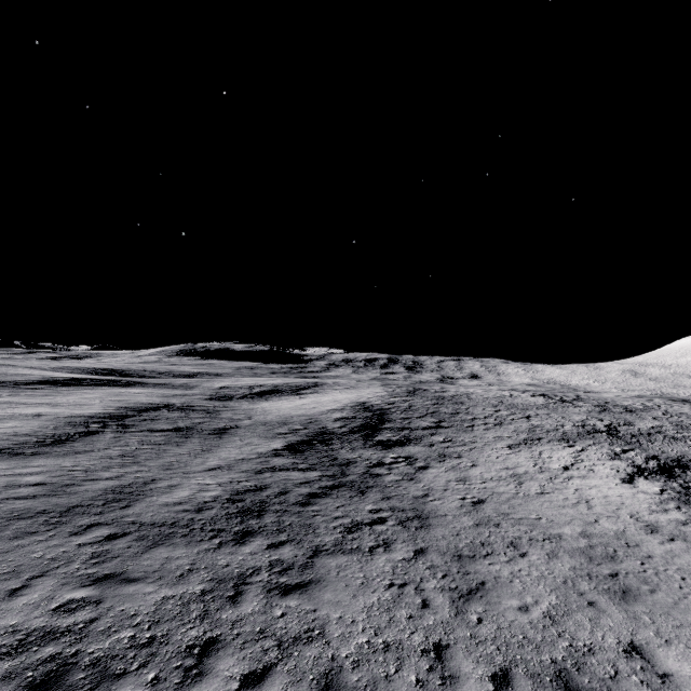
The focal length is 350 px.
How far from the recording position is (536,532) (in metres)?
11.9

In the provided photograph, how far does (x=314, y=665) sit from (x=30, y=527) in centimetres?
844

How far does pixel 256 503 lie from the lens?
12.2 meters

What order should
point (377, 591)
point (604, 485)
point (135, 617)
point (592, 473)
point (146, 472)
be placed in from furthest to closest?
point (592, 473), point (604, 485), point (146, 472), point (377, 591), point (135, 617)

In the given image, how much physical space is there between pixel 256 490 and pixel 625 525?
45.9 feet

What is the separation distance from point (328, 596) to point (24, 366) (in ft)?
231

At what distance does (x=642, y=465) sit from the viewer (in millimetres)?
20859

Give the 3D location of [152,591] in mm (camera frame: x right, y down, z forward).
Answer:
(-3961, 5049, 7102)

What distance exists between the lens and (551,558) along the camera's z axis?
10.2m

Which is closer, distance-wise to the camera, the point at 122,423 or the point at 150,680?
the point at 150,680

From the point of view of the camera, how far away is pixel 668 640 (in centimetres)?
720

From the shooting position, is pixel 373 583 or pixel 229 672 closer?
pixel 229 672

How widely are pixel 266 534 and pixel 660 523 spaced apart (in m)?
14.8

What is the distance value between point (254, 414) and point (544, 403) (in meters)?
34.6

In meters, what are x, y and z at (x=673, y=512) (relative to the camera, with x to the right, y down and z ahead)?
(13.60, 6.93, 14.34)

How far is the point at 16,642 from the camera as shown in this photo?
18.2ft

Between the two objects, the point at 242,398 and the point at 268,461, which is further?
the point at 242,398

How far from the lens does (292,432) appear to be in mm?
23969

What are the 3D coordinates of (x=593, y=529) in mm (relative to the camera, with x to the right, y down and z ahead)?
(8881, 6598, 12383)

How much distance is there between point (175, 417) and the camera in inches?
992

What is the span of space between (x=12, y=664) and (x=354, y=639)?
5.35 meters

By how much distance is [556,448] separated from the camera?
2389 centimetres

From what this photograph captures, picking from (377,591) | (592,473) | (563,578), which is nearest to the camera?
(377,591)
